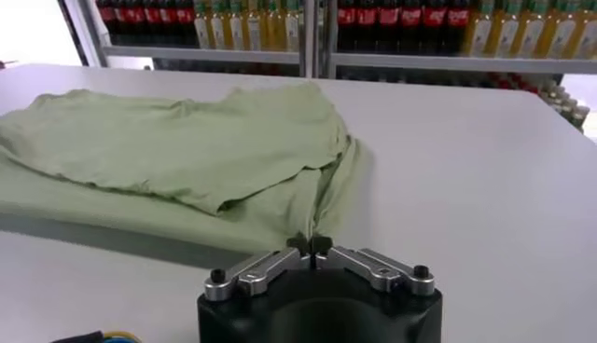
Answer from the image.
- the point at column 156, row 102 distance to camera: 522 millimeters
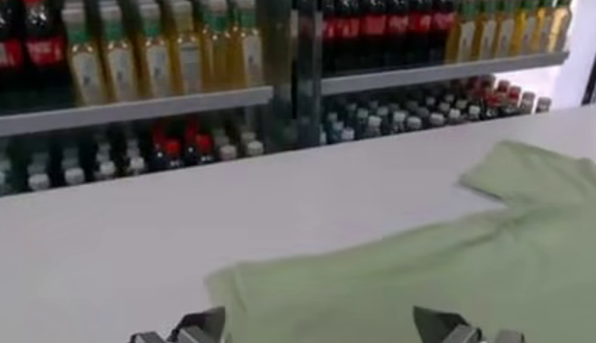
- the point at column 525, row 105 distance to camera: 1521 millimeters
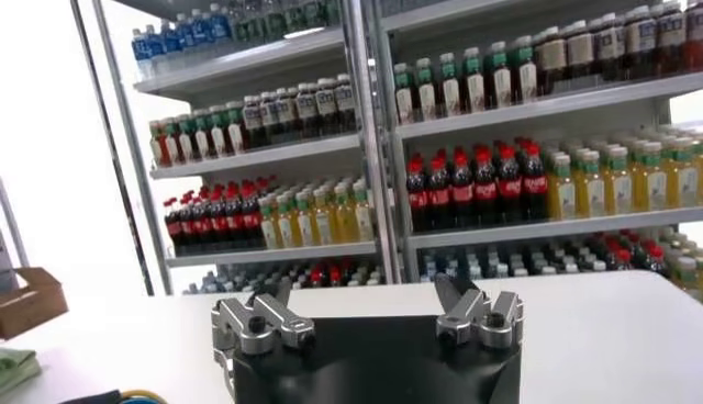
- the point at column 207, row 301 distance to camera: 764 millimeters
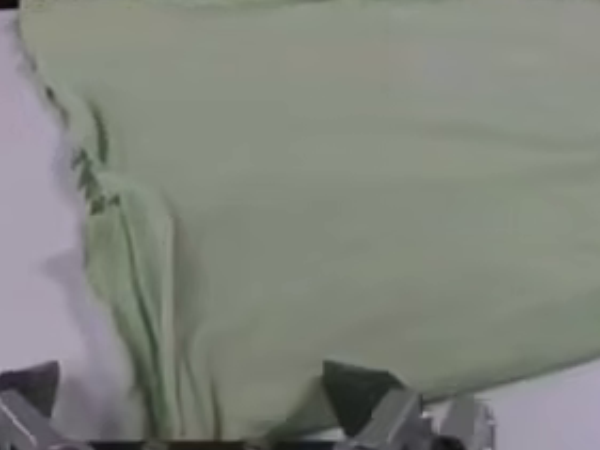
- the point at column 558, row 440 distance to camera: 252 millimeters
